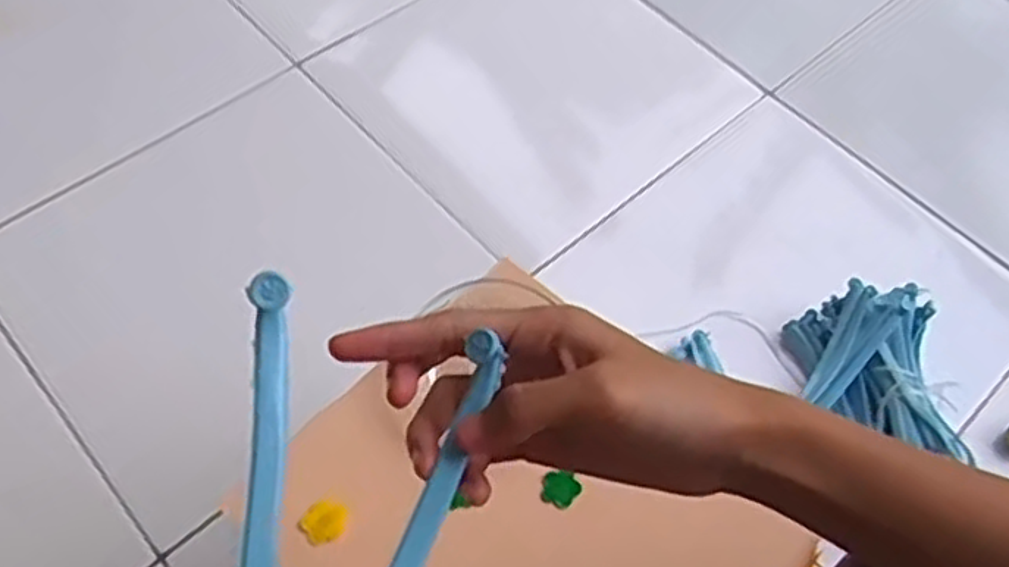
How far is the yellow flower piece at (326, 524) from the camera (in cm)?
53.2
